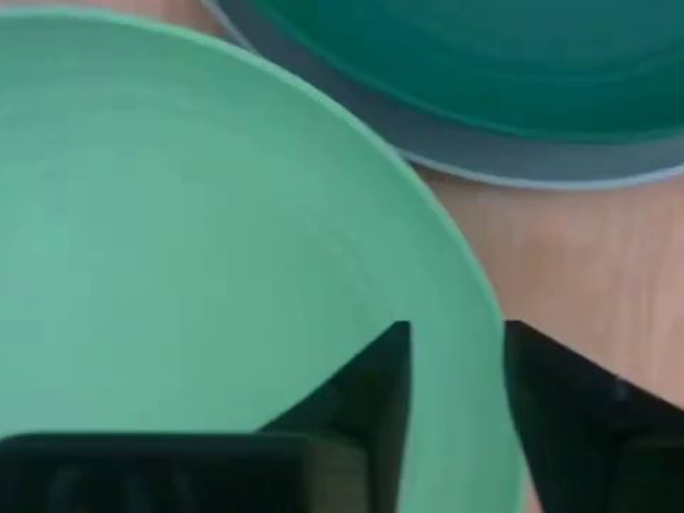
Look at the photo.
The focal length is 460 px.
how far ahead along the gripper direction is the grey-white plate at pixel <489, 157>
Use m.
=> 0.045
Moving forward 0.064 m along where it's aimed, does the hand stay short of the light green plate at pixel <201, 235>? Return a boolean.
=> false
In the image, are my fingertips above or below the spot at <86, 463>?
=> above
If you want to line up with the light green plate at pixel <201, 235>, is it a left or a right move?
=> left
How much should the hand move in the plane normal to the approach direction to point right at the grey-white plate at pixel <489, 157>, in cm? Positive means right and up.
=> (1.3, 3.6)
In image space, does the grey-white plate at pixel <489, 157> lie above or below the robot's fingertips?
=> above
